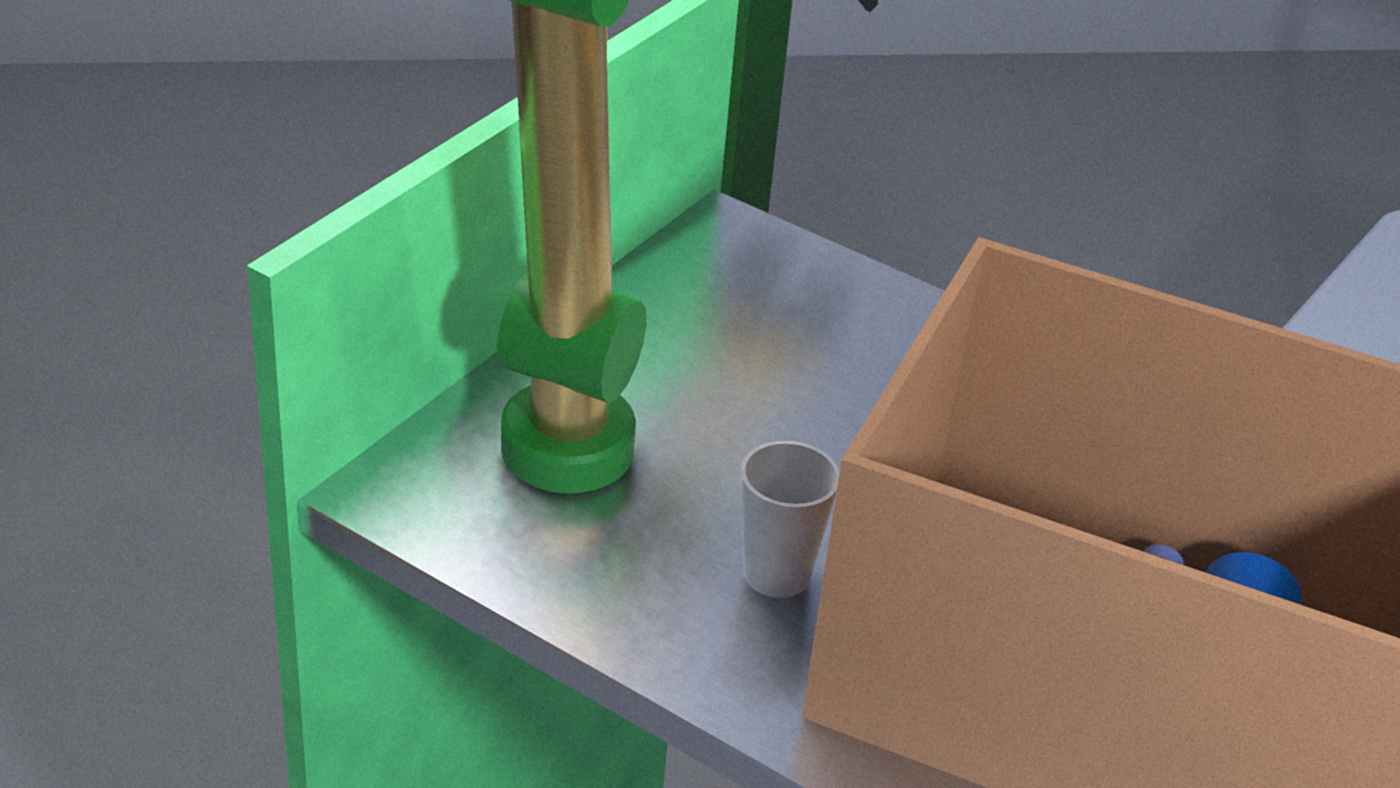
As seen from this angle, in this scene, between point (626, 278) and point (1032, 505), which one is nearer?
point (1032, 505)

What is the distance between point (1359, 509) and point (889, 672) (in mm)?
348

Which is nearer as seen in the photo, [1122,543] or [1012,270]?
[1012,270]

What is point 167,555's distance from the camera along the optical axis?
2699mm

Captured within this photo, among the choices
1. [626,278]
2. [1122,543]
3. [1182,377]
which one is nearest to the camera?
[1182,377]

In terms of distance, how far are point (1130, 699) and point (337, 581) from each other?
2.051ft

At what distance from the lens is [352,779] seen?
5.497 ft

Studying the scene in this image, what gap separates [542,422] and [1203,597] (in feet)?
1.703

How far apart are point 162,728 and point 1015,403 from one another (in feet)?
4.660

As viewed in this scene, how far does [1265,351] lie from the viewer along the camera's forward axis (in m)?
1.314

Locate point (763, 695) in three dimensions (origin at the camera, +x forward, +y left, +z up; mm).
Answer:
(1325, -41, -196)

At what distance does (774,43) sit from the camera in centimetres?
279.5

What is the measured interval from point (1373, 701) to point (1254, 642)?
0.070 meters

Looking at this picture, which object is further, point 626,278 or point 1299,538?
point 626,278

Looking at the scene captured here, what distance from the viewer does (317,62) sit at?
12.191ft

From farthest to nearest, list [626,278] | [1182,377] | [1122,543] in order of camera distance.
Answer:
[626,278], [1122,543], [1182,377]

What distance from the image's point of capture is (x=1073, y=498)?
1446 millimetres

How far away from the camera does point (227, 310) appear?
3121 mm

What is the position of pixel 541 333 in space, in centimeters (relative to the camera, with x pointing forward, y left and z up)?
(139.8, 10.9, 4.2)

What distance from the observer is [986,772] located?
1.271 metres

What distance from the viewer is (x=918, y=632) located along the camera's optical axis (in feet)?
4.027

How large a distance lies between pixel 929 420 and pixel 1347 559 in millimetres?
300

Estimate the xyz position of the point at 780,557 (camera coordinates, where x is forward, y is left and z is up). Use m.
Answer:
(1.367, -0.054, -0.110)
